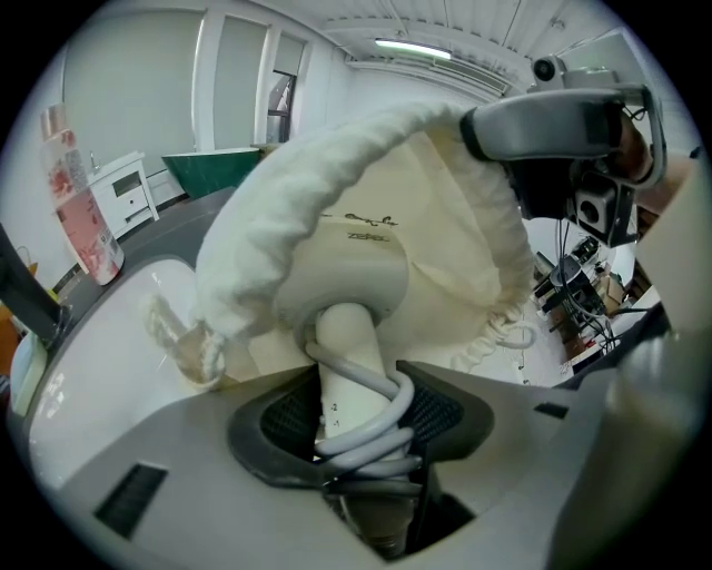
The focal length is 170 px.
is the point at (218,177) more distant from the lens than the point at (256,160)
no
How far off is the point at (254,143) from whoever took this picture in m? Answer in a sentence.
It's about 1.93 meters away.
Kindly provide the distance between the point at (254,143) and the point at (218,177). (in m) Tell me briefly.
Roughly 1.21 meters.
